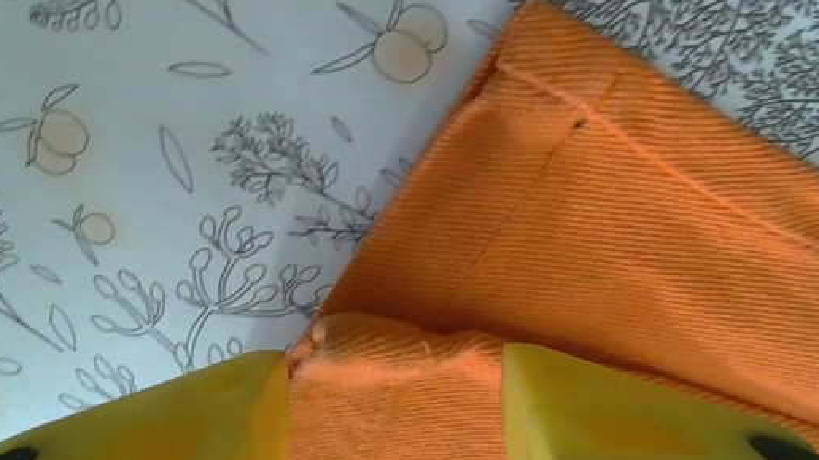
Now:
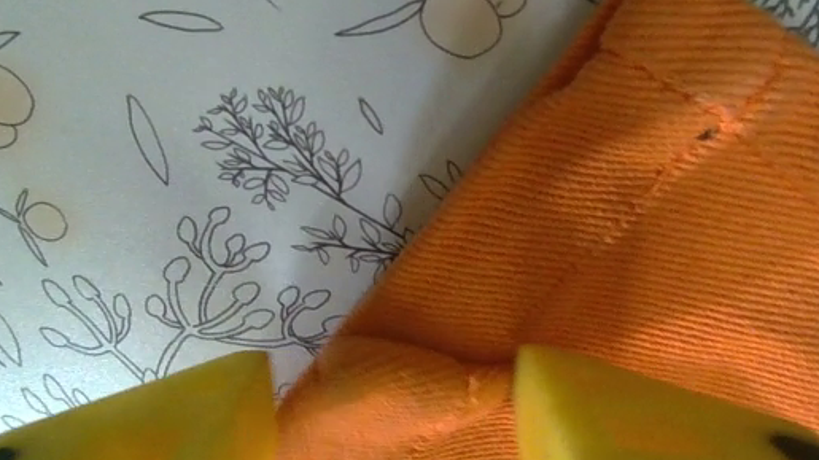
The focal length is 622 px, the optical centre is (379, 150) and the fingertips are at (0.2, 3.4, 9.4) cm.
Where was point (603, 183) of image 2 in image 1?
[512, 165]
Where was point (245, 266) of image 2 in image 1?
[254, 252]
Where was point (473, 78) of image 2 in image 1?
[413, 97]
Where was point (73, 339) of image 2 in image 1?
[119, 323]
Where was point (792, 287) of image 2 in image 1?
[657, 232]
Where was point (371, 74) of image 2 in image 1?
[340, 99]
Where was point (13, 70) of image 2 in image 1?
[73, 113]
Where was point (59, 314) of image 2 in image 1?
[107, 303]
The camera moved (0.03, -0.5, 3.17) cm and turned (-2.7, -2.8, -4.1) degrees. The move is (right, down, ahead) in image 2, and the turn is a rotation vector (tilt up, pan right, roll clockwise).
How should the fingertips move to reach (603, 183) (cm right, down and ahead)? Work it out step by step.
Same point in image 1: (512, 165)
Lens distortion: small
Without the rotation = (512, 165) rotated by (2.7, 2.8, 4.1) degrees = (544, 146)
Parallax in x = 544 - 603 = -59 px
Pixels from centre = 544 - 379 = 165 px
Depth = (focal length * move right - pixels from centre * move ahead) / parallax = (622 * 0.03 - 165 * 3.17) / (-59) = (18.66 - 523.05) / (-59) = -504.39 / (-59) = 8.5 cm
Right of the camera = (x - centre x) * depth / focal length = (603 - 379) * 8.5 / 622 = 3.1 cm
Down from the camera = (y - centre y) * depth / focal length = (183 - 150) * 8.5 / 622 = 0.5 cm
Offset = (right, down, depth) - fingertips = (3.1, 0.5, 8.5) - (0.2, 3.4, 9.4) = (2.9, -2.9, -0.9) cm
Between the fingers? no
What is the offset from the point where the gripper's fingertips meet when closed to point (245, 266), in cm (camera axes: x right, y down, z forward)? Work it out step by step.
Same point in image 1: (254, 252)
Lens distortion: small
Without the rotation = (254, 252) rotated by (2.7, 2.8, 4.1) degrees = (280, 213)
Parallax in y = 213 - 266 = -53 px
Pixels from centre = 213 - 150 = 63 px
Depth = (focal length * move down - pixels from centre * move ahead) / parallax = (622 * (-0.5) - 63 * 3.17) / (-53) = (-311 - 199.71) / (-53) = -510.71 / (-53) = 9.6 cm
Right of the camera = (x - centre x) * depth / focal length = (245 - 379) * 9.6 / 622 = -2.1 cm
Down from the camera = (y - centre y) * depth / focal length = (266 - 150) * 9.6 / 622 = 1.8 cm
Offset = (right, down, depth) - fingertips = (-2.1, 1.8, 9.6) - (0.2, 3.4, 9.4) = (-2.3, -1.6, 0.2) cm
Between the fingers? maybe
